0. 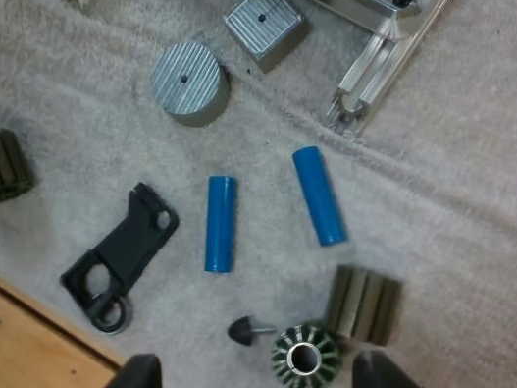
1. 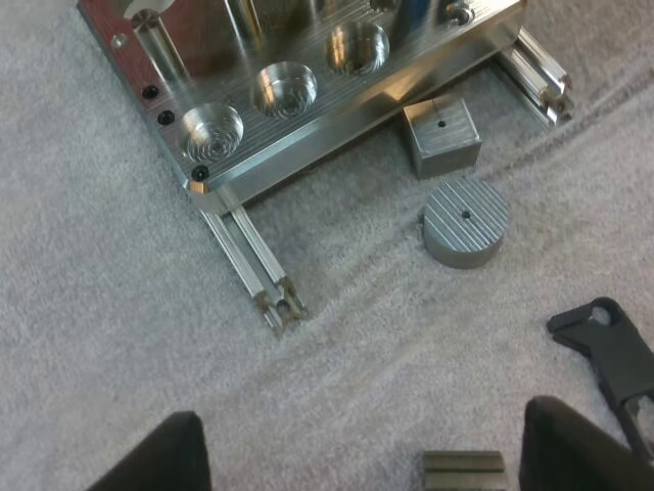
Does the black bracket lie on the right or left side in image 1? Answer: right
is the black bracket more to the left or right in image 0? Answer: left
